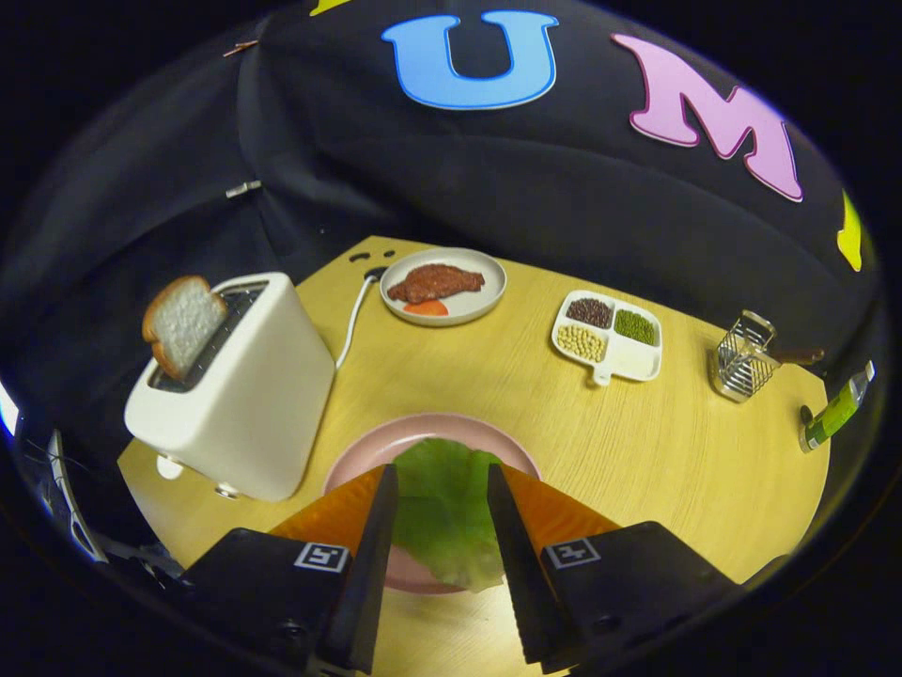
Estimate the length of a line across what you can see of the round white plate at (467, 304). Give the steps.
Actual size ≈ 20.0 cm
Opposite edges: (380, 286), (505, 286)
Apparent size = 505 - 380 = 125 px
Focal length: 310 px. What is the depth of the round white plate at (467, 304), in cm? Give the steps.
Depth = focal length × actual size / apparent size = 310 × 20.0 / 125 = 49.6 cm
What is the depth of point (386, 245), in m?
0.642
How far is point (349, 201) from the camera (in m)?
0.639
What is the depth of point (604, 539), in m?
0.065
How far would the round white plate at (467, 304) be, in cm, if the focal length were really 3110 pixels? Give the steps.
Depth = focal length × actual size / apparent size = 3110 × 20.0 / 125 = 497.6 cm
